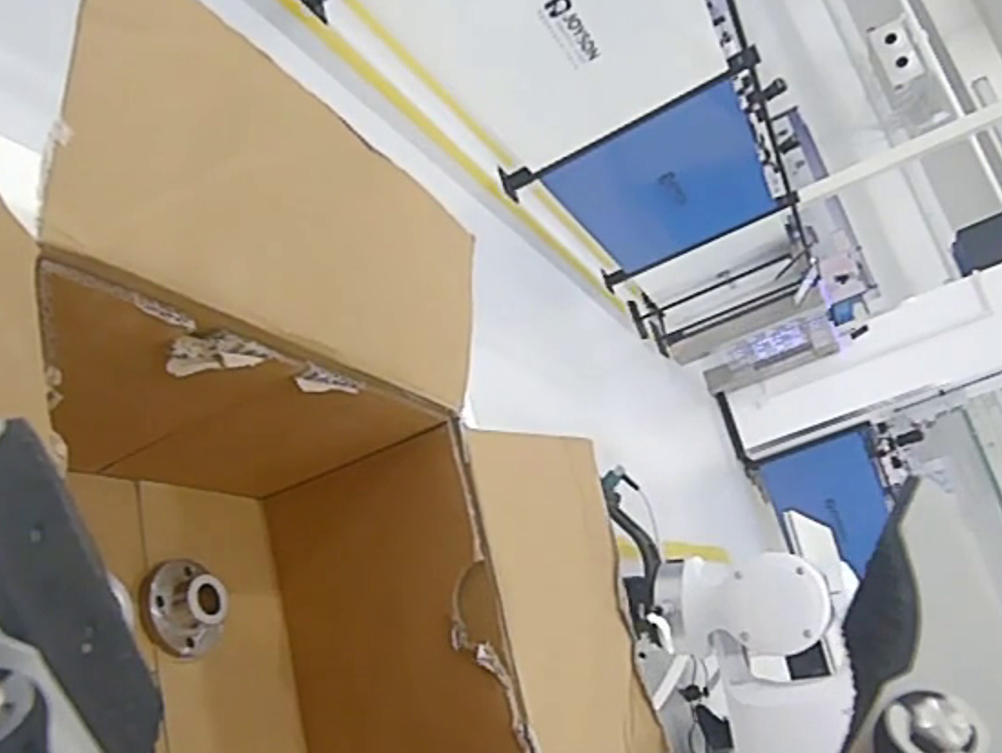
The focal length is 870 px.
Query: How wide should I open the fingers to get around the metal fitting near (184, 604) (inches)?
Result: about 2.1 inches
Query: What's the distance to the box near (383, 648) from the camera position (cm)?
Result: about 54.6 centimeters
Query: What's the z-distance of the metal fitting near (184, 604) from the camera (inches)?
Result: about 19.6 inches
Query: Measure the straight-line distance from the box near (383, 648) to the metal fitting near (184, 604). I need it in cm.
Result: about 12.5 centimeters
